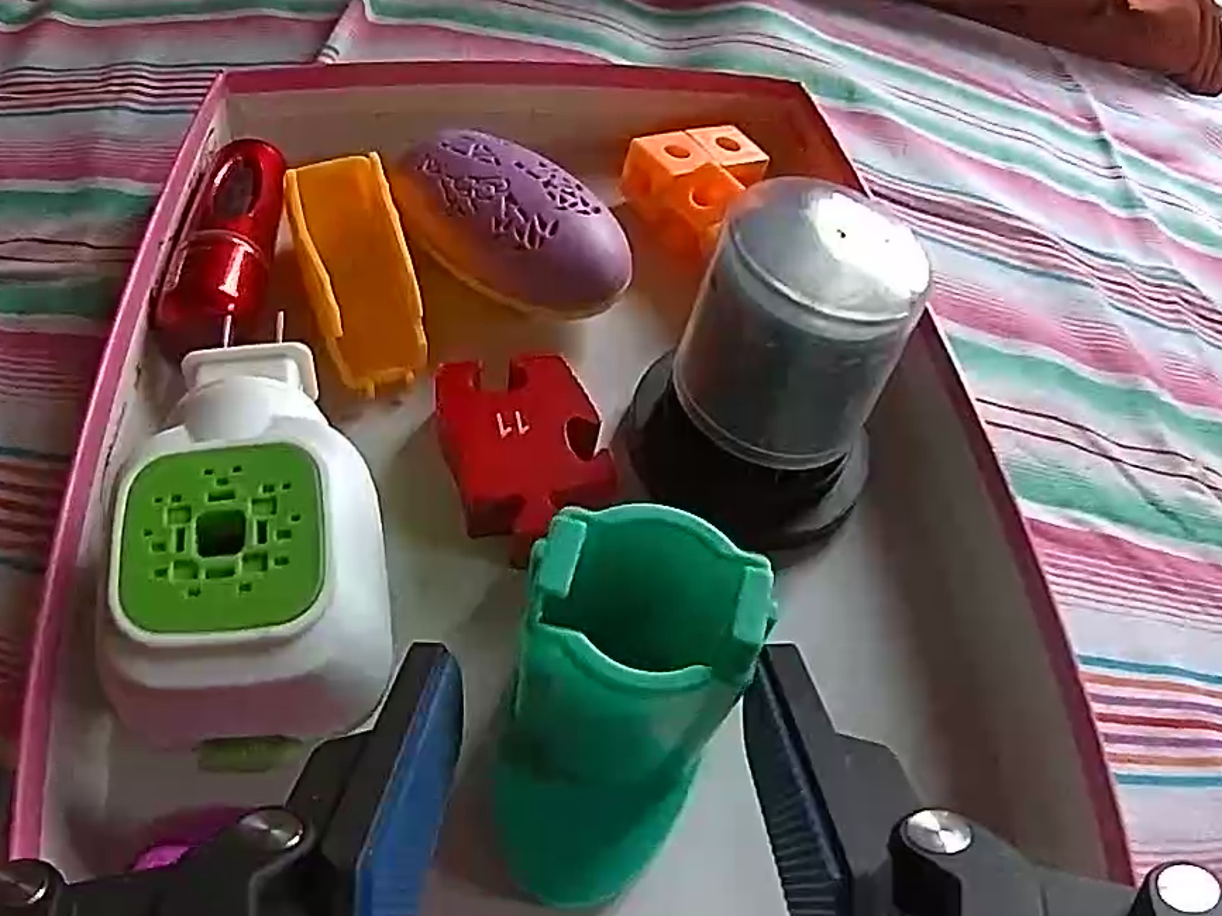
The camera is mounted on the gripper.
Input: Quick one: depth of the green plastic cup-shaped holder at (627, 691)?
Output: 0.107 metres.
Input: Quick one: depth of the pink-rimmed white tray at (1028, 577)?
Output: 0.159 metres.
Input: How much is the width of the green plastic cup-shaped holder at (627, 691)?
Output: 0.030 metres.
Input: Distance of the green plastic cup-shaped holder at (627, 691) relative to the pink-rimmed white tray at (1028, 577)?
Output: 0.098 metres.
